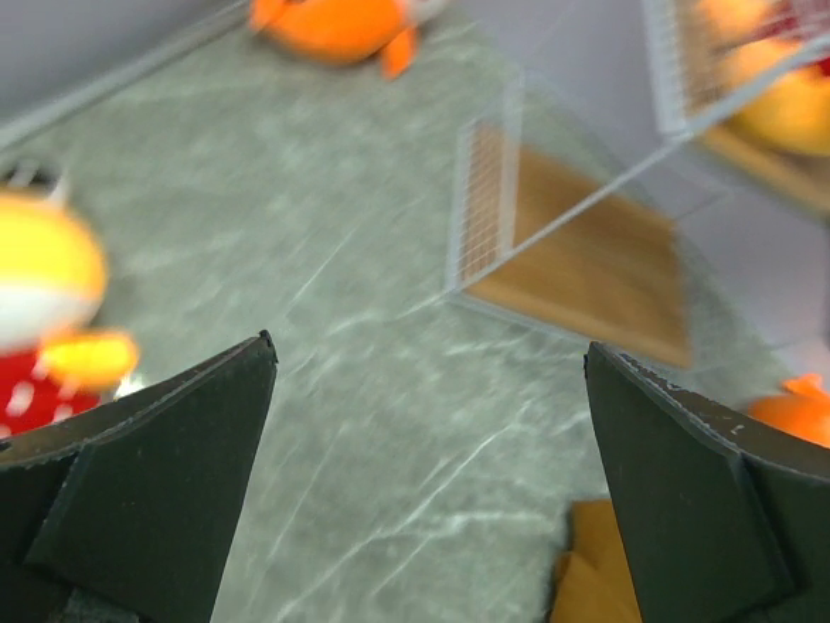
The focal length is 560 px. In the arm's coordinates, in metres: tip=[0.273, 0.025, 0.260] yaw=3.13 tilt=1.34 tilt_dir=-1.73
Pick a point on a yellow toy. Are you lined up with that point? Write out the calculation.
Yellow toy: at (58, 367)
Spot straight below the gripper: (224, 451)
Error right in the image ~ -0.094 m
Error up in the image ~ 0.026 m
Image right, in the arm's axes = (cos(yaw), sin(yaw)) = (cos(3.13), sin(3.13)) = (-1.000, 0.012)
Image up, in the arm's axes = (-sin(yaw), cos(yaw)) = (-0.012, -1.000)
Move = error right * image right + error up * image up = -0.094 * (-1.000, 0.012) + 0.026 * (-0.012, -1.000) = (0.094, -0.027) m
Goal = tip + move = (0.273, 0.025) + (0.094, -0.027) = (0.367, -0.002) m
Distance to move = sqrt(0.094**2 + (-0.027)**2) = 0.098 m
Lined up (within 0.02 m)? 0.098 >= 0.02, so no
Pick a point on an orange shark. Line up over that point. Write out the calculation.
Orange shark: at (347, 3)
Spot straight below the gripper: (224, 451)
Error right in the image ~ 0.025 m
Error up in the image ~ 0.357 m
Image right, in the arm's axes = (cos(yaw), sin(yaw)) = (cos(3.13), sin(3.13)) = (-1.000, 0.012)
Image up, in the arm's axes = (-sin(yaw), cos(yaw)) = (-0.012, -1.000)
Move = error right * image right + error up * image up = 0.025 * (-1.000, 0.012) + 0.357 * (-0.012, -1.000) = (-0.029, -0.357) m
Goal = tip + move = (0.273, 0.025) + (-0.029, -0.357) = (0.244, -0.332) m
Distance to move = sqrt((-0.029)**2 + (-0.357)**2) = 0.358 m
Already lined up (within 0.02 m)? 0.358 >= 0.02, so no
